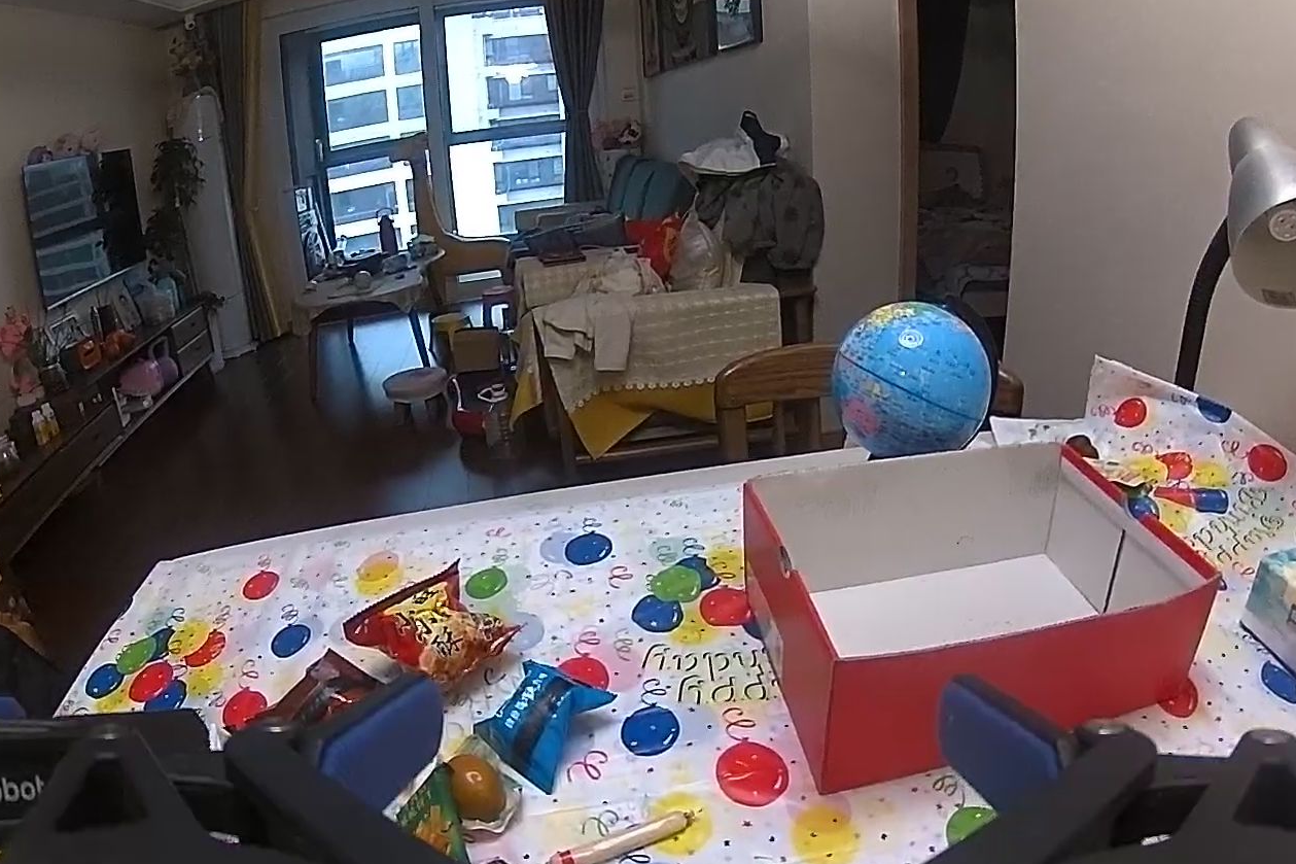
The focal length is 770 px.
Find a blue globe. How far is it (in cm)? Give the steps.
Location: (914, 377)
Endpoints: (906, 302), (921, 453)
Apparent size = √((921 - 906)² + (453 - 302)²) = 152 px
Real size ≈ 12.5 cm
Distance = focal length · real size / apparent size = 770 · 12.5 / 152 = 63.3 cm
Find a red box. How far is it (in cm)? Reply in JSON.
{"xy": [891, 578], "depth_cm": 62.0}
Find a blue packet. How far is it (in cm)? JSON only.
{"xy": [531, 726], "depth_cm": 44.9}
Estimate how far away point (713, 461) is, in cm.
239.2
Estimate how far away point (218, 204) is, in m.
3.771
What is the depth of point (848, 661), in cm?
37.9
